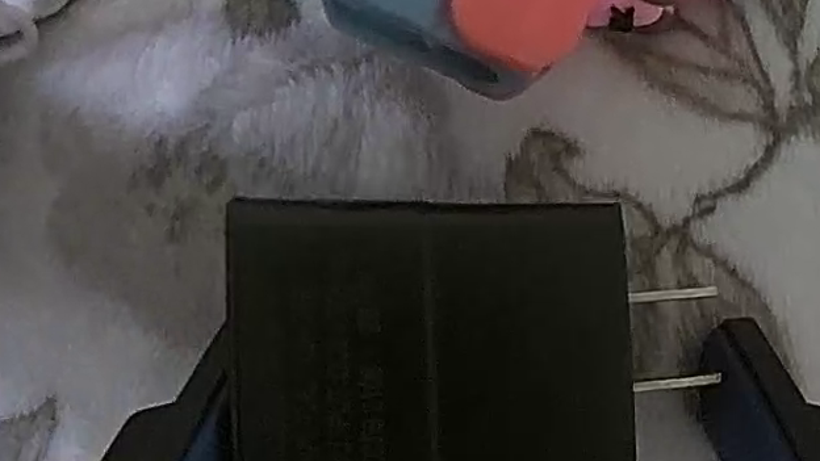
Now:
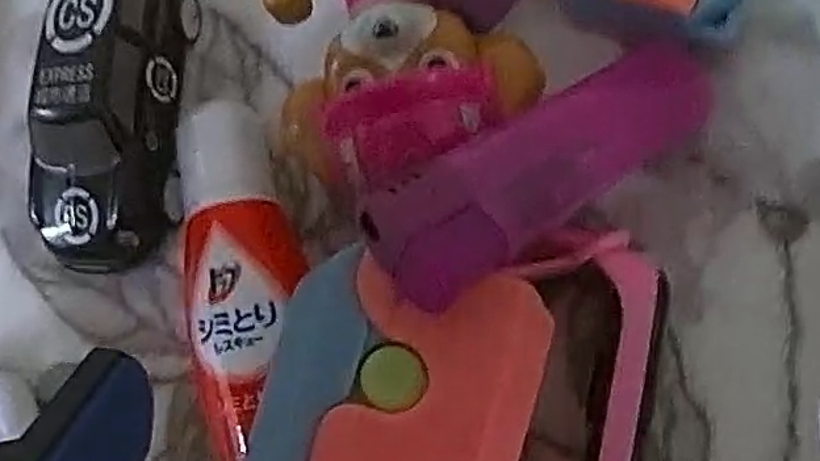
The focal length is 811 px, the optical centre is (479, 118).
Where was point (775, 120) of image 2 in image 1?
out of view
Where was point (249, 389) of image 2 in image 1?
out of view
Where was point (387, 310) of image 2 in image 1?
out of view
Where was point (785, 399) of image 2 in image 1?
out of view
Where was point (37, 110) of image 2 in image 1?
out of view
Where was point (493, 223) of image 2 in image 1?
out of view
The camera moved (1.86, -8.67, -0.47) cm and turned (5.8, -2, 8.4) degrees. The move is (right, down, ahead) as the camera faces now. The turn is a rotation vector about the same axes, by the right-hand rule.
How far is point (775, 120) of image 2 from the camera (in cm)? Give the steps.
In image 1: out of view, so can't triangulate
Depth ≈ 16.3 cm
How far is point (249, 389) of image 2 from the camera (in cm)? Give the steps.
In image 1: out of view, so can't triangulate
Depth ≈ 13.7 cm
